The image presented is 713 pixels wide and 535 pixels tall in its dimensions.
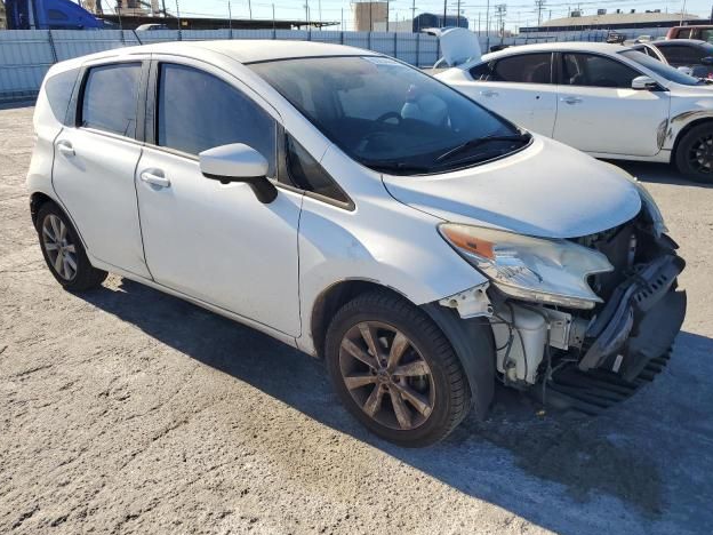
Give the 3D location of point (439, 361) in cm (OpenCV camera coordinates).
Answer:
(34, 39, 254)

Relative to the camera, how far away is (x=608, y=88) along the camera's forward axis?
7.49 metres

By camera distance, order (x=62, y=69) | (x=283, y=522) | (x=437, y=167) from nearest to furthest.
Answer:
(x=283, y=522)
(x=437, y=167)
(x=62, y=69)

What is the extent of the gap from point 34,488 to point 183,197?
1.53 metres

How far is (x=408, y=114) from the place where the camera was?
338cm

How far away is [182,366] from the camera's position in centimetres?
361

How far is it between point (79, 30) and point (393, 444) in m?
25.6

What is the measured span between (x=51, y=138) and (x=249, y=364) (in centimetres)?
211

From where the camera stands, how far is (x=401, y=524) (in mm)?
2417

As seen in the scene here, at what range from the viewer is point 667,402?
311cm

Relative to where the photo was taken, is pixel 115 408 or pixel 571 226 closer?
pixel 571 226

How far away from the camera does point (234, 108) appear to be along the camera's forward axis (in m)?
3.15

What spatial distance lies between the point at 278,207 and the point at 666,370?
228cm

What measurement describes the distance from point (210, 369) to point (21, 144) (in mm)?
9766

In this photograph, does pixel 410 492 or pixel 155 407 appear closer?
pixel 410 492

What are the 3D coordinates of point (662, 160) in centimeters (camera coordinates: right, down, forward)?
(367, -128, 742)

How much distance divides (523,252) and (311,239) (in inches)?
36.6

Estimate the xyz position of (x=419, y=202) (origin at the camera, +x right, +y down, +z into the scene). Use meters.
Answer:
(0.27, -0.27, 2.62)

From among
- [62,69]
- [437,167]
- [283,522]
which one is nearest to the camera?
[283,522]

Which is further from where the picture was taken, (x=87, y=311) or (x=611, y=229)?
(x=87, y=311)

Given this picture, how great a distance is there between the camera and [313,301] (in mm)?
2877

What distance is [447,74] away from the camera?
854 cm

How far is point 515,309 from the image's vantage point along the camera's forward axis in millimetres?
2561
